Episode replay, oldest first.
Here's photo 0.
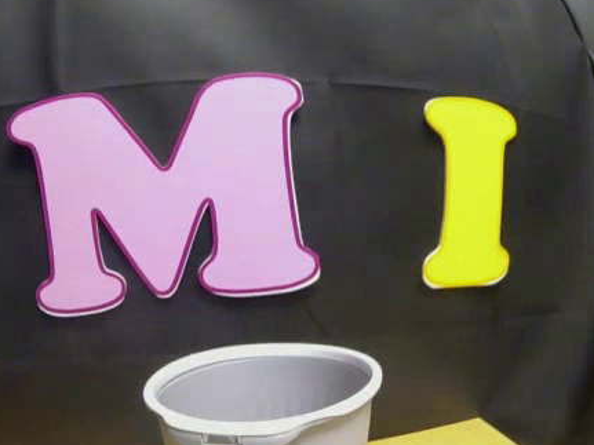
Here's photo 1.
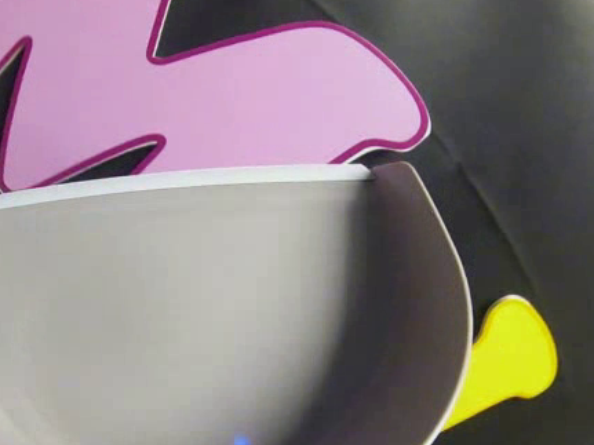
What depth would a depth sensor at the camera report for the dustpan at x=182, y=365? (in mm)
141 millimeters
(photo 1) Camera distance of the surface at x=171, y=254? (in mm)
154 millimeters
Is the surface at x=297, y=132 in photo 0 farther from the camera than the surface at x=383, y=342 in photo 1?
Yes
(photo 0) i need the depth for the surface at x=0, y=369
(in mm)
427 millimeters
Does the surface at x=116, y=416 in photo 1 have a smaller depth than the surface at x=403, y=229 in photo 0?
Yes
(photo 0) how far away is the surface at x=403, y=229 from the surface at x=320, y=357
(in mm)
220 millimeters
